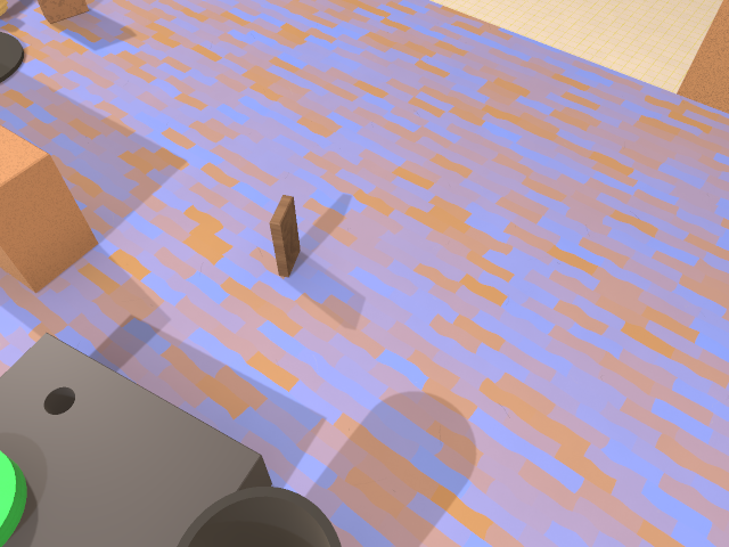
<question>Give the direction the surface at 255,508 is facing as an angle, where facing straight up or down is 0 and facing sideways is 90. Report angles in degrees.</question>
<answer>89</answer>
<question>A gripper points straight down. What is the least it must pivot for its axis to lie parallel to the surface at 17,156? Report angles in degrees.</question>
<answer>90</answer>
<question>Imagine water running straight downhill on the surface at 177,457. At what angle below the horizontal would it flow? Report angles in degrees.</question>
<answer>0</answer>
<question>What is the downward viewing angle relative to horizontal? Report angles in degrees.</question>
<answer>53</answer>
